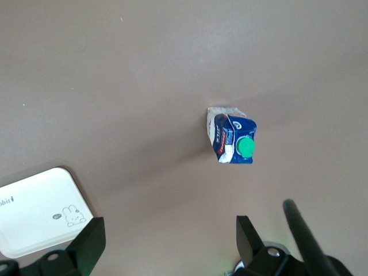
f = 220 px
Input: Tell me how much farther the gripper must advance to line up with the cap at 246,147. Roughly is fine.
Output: Approx. 222 mm.
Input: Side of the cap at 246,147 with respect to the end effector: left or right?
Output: Right.
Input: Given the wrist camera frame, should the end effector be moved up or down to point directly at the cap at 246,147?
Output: Up.
